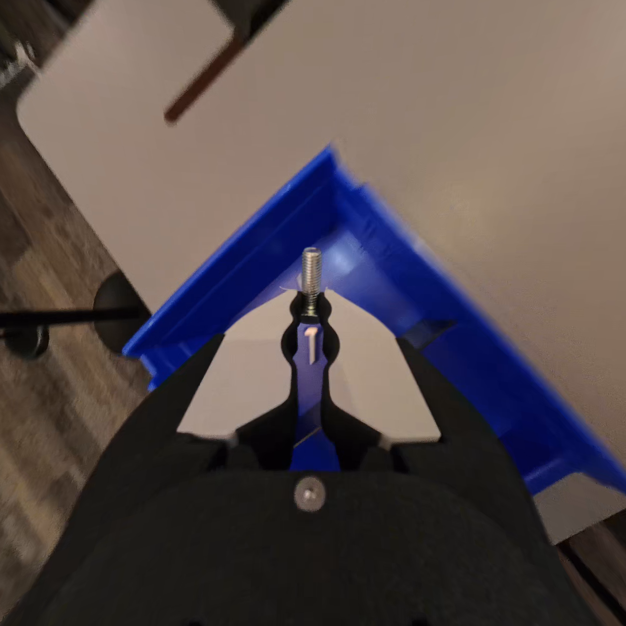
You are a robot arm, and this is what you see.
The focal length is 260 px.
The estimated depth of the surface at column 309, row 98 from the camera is 271 mm.
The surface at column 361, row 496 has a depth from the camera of 49 mm.
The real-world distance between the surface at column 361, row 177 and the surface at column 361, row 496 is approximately 279 mm.
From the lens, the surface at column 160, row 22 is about 296 mm away.
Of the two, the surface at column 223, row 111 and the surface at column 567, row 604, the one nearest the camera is the surface at column 567, row 604.
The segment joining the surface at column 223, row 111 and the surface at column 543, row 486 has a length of 459 mm.
